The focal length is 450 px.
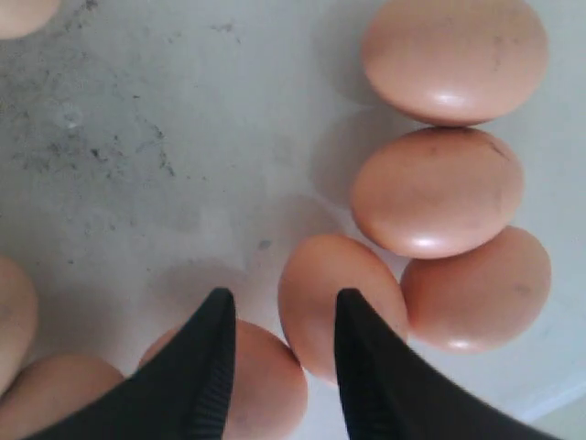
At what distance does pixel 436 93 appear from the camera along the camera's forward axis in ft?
0.401

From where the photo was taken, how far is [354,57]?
15.6 centimetres

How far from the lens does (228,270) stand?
0.162 meters

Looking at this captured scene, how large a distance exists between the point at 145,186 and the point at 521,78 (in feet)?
0.371

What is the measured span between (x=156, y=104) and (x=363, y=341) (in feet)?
0.305

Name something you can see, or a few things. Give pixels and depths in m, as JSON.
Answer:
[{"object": "box floor", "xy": [137, 182], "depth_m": 0.143}]

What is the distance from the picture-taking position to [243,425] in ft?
0.409

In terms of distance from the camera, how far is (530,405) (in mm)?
251

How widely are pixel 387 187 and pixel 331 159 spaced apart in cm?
3.7

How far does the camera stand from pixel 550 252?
22.2 centimetres

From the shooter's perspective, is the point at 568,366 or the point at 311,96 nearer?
the point at 311,96

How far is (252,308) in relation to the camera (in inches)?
6.70

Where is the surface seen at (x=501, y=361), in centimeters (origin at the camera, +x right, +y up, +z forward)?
(10.8, -8.2, 23.3)

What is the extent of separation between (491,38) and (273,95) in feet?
0.217

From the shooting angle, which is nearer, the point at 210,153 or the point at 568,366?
the point at 210,153

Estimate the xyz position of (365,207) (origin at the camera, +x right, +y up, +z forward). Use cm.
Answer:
(2.2, -0.2, 13.5)

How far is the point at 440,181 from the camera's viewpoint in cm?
12.5

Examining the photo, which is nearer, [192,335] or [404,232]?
[192,335]
